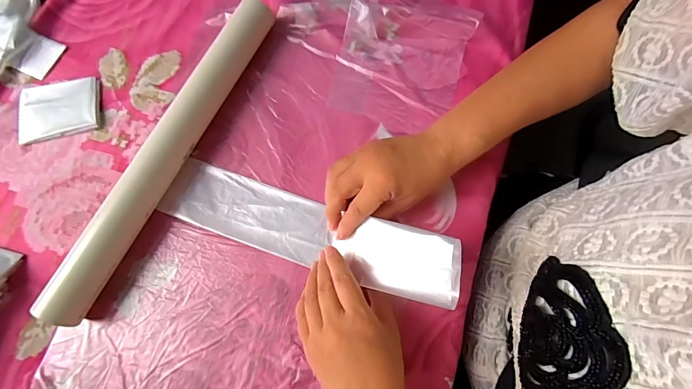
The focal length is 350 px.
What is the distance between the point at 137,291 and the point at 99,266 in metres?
0.040

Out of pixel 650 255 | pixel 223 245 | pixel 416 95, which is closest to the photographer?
pixel 650 255

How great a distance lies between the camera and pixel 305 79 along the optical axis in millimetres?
386

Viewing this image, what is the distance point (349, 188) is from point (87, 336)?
28.0 centimetres

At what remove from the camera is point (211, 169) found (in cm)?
36.1

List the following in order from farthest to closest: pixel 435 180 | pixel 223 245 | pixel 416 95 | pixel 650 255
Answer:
pixel 416 95, pixel 223 245, pixel 435 180, pixel 650 255

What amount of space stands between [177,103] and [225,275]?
0.175m

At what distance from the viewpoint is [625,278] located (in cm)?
20.7

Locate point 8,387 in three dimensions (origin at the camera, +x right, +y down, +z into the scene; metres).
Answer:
(-0.304, 0.174, 0.315)

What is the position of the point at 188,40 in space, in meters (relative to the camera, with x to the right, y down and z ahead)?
(-0.181, -0.177, 0.403)

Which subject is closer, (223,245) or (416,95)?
(223,245)

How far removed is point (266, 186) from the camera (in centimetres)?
35.7

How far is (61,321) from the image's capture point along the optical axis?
30.0cm

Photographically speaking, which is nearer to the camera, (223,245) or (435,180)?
(435,180)

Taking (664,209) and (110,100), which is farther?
(110,100)

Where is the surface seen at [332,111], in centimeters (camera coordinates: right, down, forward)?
(-1.5, -8.8, 37.4)

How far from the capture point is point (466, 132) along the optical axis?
0.308 meters

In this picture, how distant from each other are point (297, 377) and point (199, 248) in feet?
0.499

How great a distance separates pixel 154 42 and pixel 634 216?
0.480 m

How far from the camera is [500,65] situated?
38.5 centimetres

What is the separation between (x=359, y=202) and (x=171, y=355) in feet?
0.727

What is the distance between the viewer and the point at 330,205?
0.317 m

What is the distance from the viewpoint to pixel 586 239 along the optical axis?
24.2 cm
